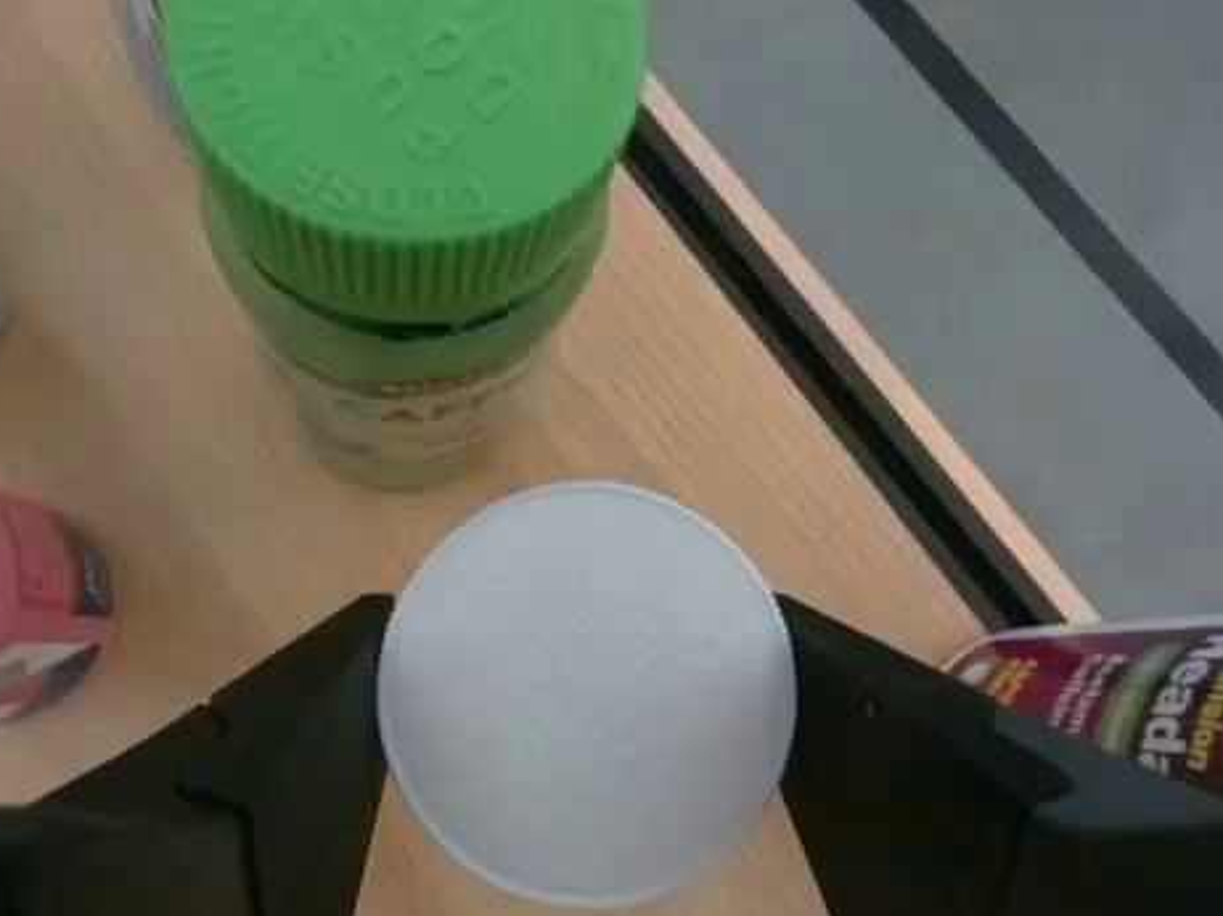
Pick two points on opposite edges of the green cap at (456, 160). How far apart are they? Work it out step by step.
True span ≈ 3.6 cm
Opposite edges: (199, 160), (612, 160)
Span in pixels = 612 − 199 = 413 px
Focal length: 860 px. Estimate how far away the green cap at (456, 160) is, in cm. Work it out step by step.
Depth = focal length × true span / span in pixels = 860 × 3.6 / 413 = 7.5 cm
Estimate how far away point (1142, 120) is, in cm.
102.9
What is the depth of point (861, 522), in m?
0.172
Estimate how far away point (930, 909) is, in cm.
7.0
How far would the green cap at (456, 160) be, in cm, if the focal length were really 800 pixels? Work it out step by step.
Depth = focal length × true span / span in pixels = 800 × 3.6 / 413 = 7.0 cm
